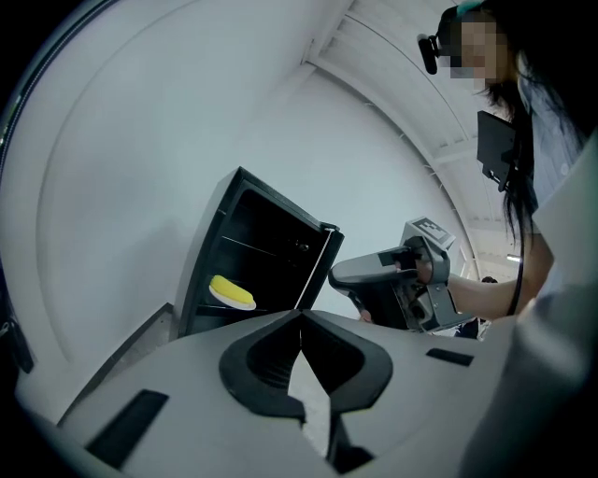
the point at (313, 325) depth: 8.6 cm
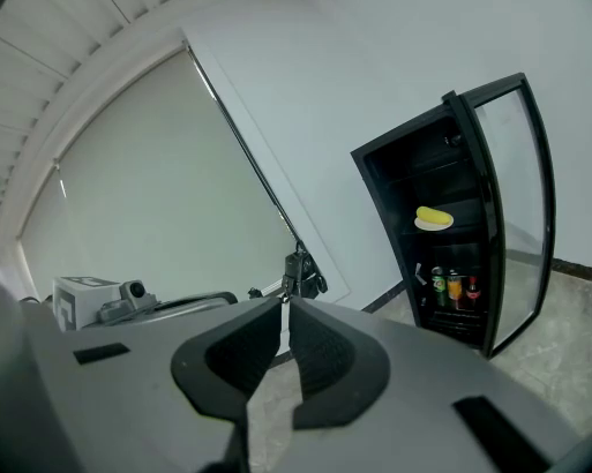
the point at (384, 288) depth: 119.7 cm
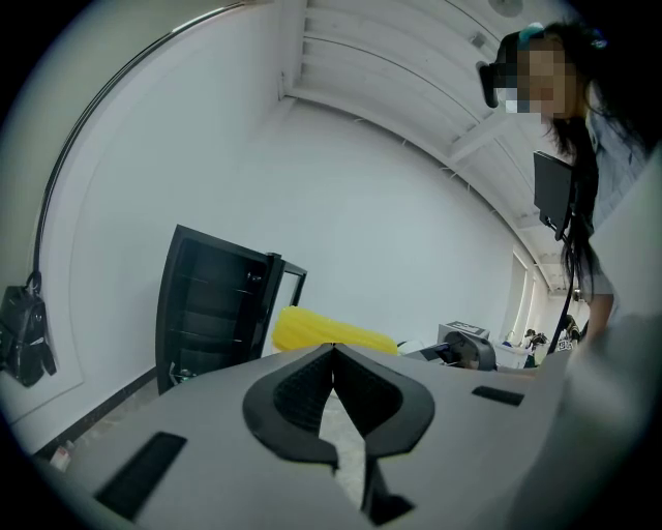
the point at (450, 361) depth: 13.6 cm
